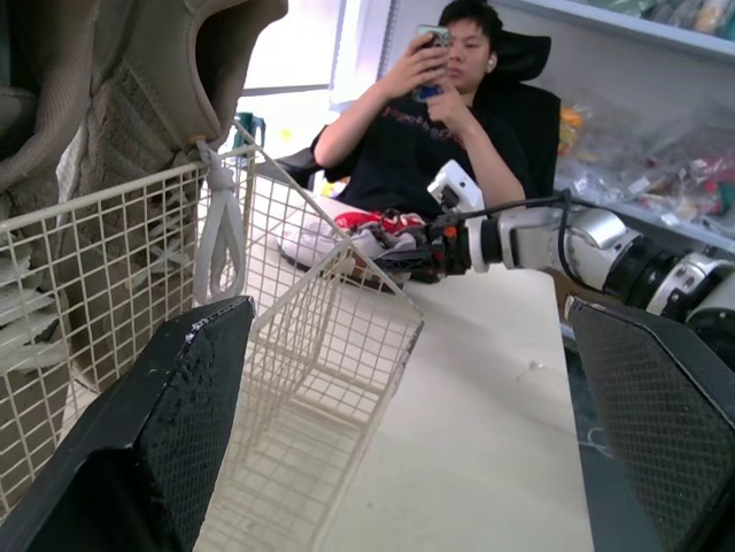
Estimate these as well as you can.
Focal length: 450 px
**Question:** From the camera's point of view, is the seated person at 426,127 or the spot at 470,329 farther away?
**Answer:** I think the seated person at 426,127.

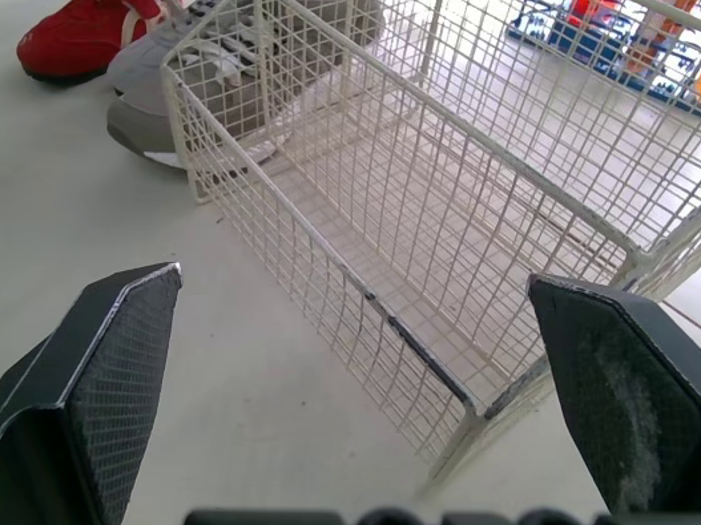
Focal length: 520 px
**Question:** From the camera's point of view, is the spot at 692,322 or the small red shoe at 97,27 farther away?
**Answer:** I think the small red shoe at 97,27.

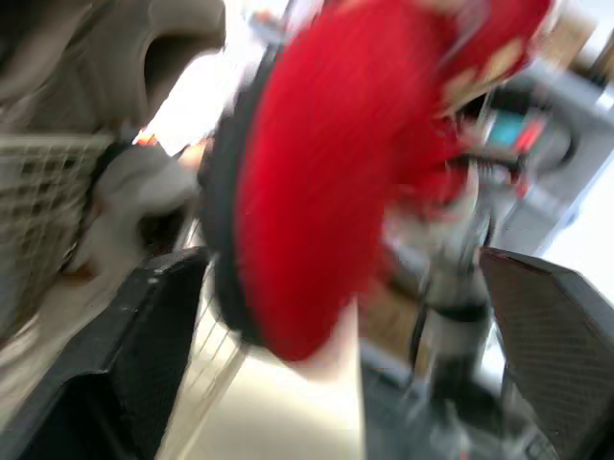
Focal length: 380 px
**Question:** From the camera's point of view, is the spot at 46,303 or the spot at 57,116 farther away?
**Answer:** I think the spot at 46,303.

